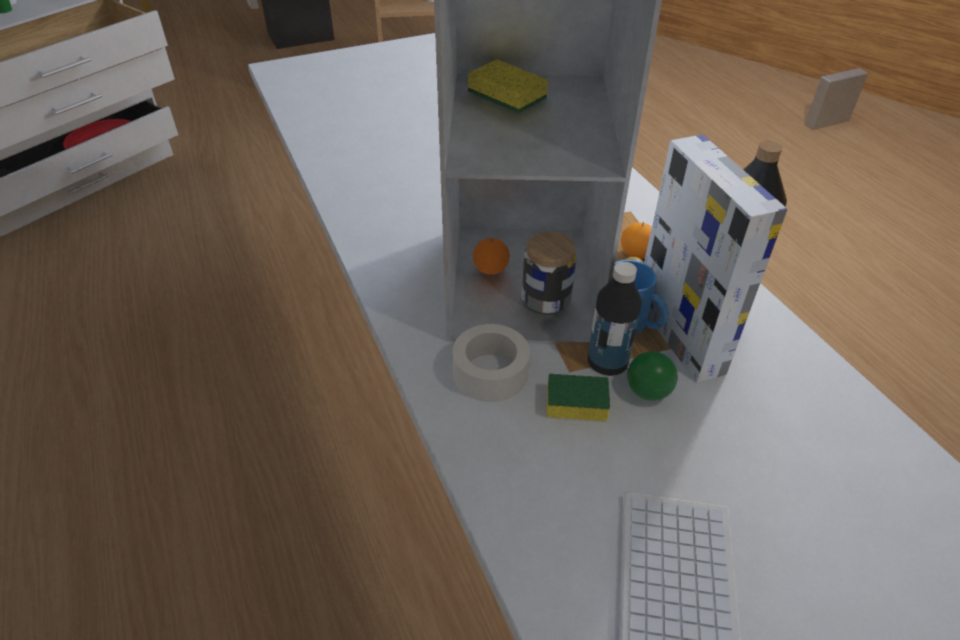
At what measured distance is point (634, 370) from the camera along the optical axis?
1.003m

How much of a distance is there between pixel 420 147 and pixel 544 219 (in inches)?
15.52

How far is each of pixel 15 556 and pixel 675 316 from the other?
56.54 inches

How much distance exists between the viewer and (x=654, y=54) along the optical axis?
334.0 centimetres

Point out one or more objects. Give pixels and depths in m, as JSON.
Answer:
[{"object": "bottle", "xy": [615, 322], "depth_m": 0.992}, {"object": "box", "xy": [708, 253], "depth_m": 0.952}]

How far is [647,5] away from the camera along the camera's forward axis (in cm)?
79.6

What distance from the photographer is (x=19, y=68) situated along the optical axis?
6.322ft

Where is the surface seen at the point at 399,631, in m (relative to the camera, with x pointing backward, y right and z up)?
(-1.389, -0.158, -0.610)

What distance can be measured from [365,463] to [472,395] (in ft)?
2.388

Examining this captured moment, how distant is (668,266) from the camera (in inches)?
41.74

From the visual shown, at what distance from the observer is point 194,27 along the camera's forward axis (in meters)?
3.539

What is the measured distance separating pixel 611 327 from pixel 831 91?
7.420 ft

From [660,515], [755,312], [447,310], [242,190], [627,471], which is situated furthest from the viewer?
[242,190]

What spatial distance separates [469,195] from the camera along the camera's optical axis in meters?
1.275

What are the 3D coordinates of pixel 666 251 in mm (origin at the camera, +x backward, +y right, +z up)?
(-1056, 278, 102)

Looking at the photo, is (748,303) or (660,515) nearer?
(660,515)

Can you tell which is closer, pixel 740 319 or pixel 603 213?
pixel 740 319

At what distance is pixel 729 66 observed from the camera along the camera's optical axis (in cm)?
325.1
